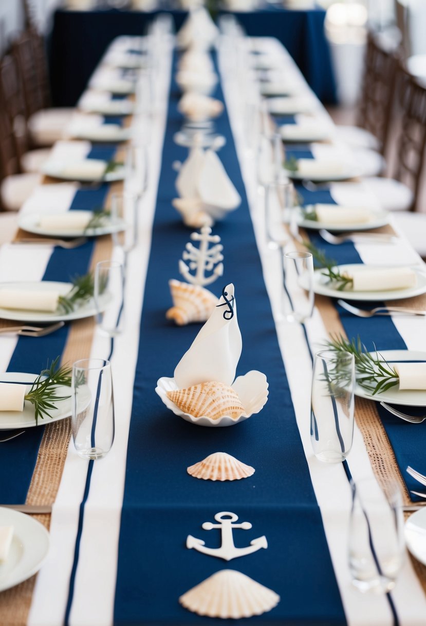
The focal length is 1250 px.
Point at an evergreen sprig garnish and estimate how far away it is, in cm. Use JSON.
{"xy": [367, 365], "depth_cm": 207.6}
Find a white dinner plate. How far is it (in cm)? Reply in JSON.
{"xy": [35, 228], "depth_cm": 287.5}
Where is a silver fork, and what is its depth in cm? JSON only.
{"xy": [358, 238], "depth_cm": 285.6}
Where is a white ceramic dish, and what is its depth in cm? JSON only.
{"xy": [240, 385], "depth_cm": 199.4}
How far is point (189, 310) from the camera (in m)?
2.344
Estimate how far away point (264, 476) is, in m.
1.826
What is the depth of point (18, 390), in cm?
194.6
